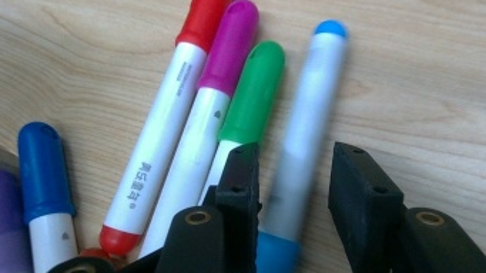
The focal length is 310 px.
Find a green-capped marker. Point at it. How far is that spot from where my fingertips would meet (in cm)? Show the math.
Where the fingertips would meet: pixel (289, 174), depth ≈ 11.2 cm
Green-capped marker: pixel (247, 117), depth ≈ 11.9 cm
Forward = object depth - fingertip depth = 11.9 - 11.2 = 0.7 cm
Right of the fingertips ≈ -1.5 cm
Down from the fingertips ≈ -2.1 cm
Distance = √(forward² + right² + down²) = √(0.7² + (-1.5)² + (-2.1)²) = 2.7 cm
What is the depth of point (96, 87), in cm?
15.5
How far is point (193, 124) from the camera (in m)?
0.122
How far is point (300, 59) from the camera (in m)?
0.138
